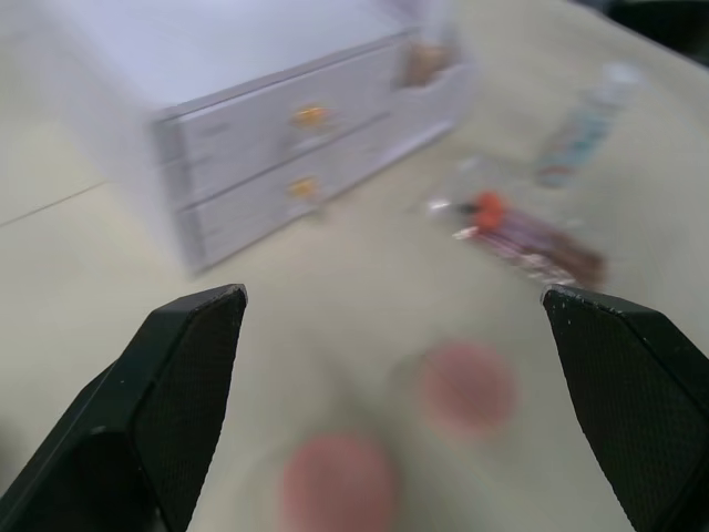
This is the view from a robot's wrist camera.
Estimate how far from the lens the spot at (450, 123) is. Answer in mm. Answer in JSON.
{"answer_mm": 404}
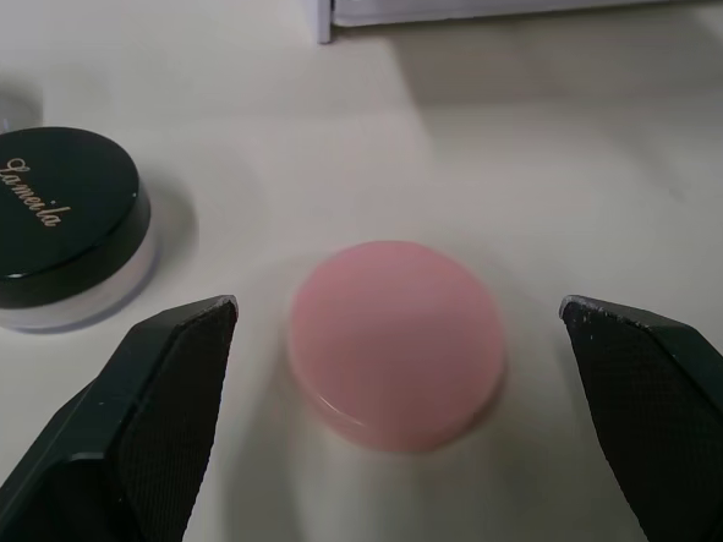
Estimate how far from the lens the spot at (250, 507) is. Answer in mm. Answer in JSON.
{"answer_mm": 106}
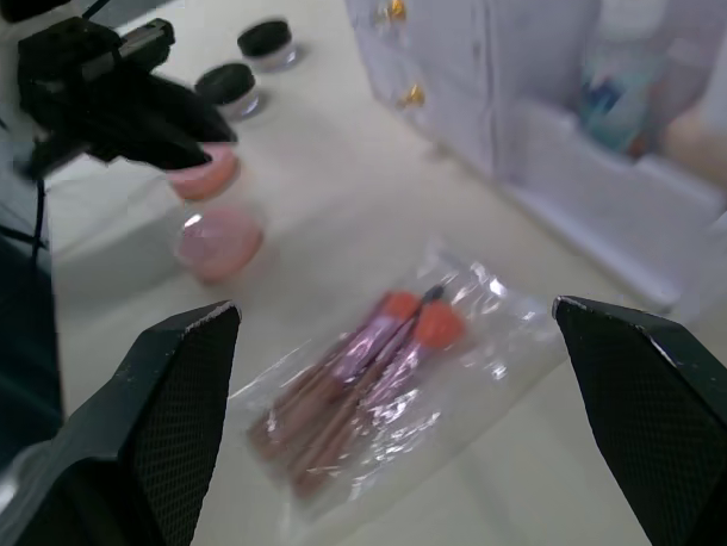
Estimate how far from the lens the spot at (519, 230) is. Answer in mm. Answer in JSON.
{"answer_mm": 245}
